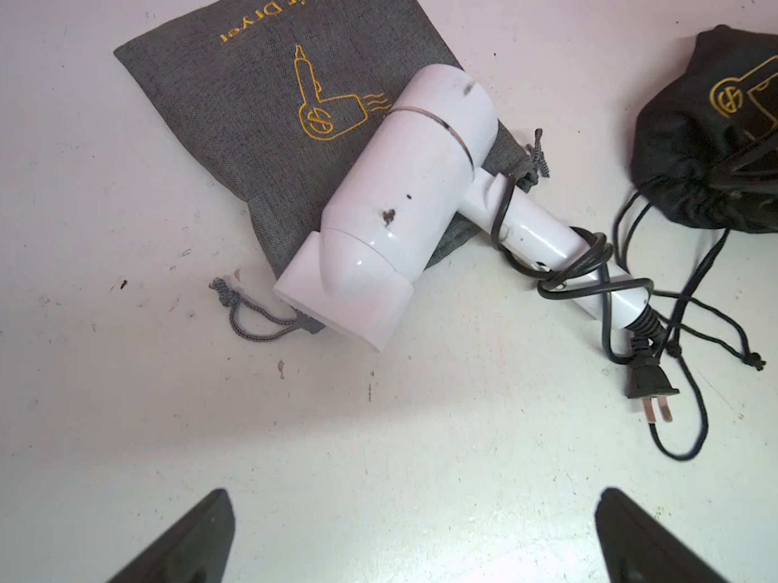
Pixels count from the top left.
### Going sideways from the left border of the picture to the grey pouch at pixel (272, 77), would the path cross the black pouch at pixel (754, 75)'s horizontal position?
no

### Which way, right or left, should you tell someone standing behind the camera and facing the same way to turn so the grey pouch at pixel (272, 77) is straight ahead?
left

### To set a cup down right next to the black pouch at pixel (754, 75), which side of the image should it go on, right or left?
right

### Once the photo is flipped left to right, which side of the frame holds the black plug, left or right?
left

